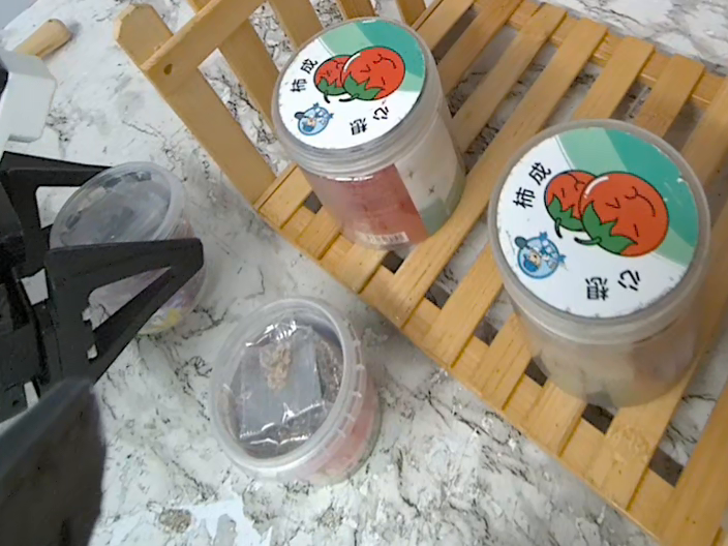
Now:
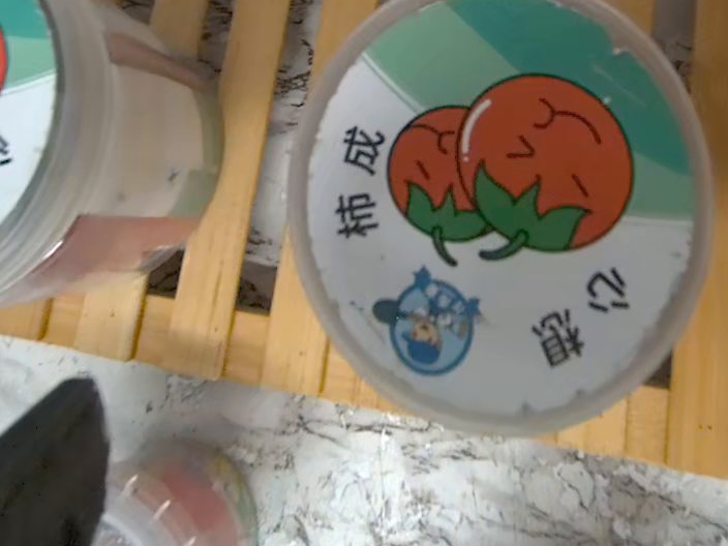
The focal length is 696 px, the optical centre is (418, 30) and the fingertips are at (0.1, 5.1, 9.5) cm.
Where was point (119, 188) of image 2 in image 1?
[413, 168]
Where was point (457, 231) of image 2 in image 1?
[568, 224]
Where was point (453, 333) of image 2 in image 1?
[547, 264]
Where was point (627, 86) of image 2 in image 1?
[677, 196]
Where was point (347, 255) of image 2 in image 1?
[512, 212]
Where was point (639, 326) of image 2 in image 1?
[638, 301]
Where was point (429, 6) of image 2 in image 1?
[596, 127]
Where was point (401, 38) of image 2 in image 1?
[577, 135]
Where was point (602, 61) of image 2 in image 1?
[670, 182]
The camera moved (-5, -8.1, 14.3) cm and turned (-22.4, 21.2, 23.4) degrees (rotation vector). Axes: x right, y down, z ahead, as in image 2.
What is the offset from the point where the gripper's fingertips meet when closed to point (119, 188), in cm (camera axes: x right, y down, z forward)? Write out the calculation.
Same point in image 1: (413, 168)
Lens distortion: small
Corrected for the turn = (413, 168) rotated by (22.4, -21.2, -23.4) degrees = (150, -57)
Shift in y = -57 - 188 = -245 px
Pixels from centre = -57 - 30 = -87 px
Depth = (focal length * move down - pixels from centre * move ahead) / shift = (696 * (-8.1) - (-87) * 14.3) / (-245) = (-5637.6 - (-1244.1)) / (-245) = -4393.5 / (-245) = 17.9 cm
Right of the camera ≈ -7.8 cm
Down from the camera ≈ 3.8 cm
From the fingertips = (right, down, depth) - fingertips = (-7.8, 3.8, 17.9) - (0.1, 5.1, 9.5) = (-7.9, -1.3, 8.4) cm
Between the fingers? no
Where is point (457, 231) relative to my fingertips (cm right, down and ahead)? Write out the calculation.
Same point in image 1: (568, 224)
Lens distortion: small
Corrected for the turn = (568, 224) rotated by (22.4, -21.2, -23.4) degrees = (318, -70)
Shift in y = -70 - 231 = -301 px
Pixels from centre = -70 - 30 = -100 px
Depth = (focal length * move down - pixels from centre * move ahead) / shift = (696 * (-8.1) - (-100) * 14.3) / (-301) = (-5637.6 - (-1430)) / (-301) = -4207.6 / (-301) = 14.0 cm
Right of the camera ≈ 0.8 cm
Down from the camera ≈ 3.8 cm
From the fingertips = (right, down, depth) - fingertips = (0.8, 3.8, 14.0) - (0.1, 5.1, 9.5) = (0.7, -1.3, 4.5) cm
Between the fingers? no
